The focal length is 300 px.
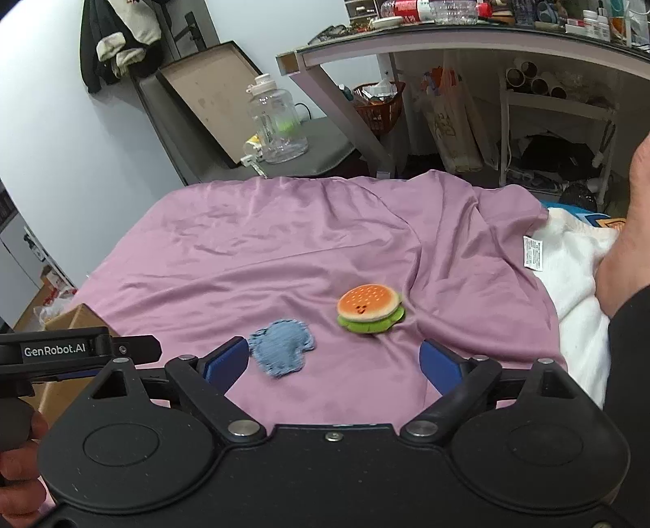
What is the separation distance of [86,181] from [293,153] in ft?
4.07

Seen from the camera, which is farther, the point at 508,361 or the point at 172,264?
the point at 172,264

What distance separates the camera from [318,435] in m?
0.06

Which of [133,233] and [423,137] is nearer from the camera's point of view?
[133,233]

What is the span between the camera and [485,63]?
531mm

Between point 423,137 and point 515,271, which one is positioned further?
point 423,137

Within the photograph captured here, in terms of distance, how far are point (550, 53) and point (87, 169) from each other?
1.77 metres

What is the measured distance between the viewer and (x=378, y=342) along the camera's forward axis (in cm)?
26.7

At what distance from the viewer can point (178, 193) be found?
67.7 centimetres

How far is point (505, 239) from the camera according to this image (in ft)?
0.94

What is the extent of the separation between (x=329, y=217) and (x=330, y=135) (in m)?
0.44

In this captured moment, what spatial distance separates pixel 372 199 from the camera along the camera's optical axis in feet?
1.34

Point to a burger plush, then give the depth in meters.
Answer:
(369,308), 0.264 meters

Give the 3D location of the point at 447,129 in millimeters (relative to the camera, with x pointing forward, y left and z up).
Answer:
(622, -263, 323)

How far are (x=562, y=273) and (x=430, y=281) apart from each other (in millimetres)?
153

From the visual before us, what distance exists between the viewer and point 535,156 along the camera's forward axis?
1.971 feet

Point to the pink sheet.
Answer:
(284, 252)

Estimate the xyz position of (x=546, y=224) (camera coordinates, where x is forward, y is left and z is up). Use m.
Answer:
(0.280, -0.240, 0.050)

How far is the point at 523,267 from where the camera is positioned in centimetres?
27.5
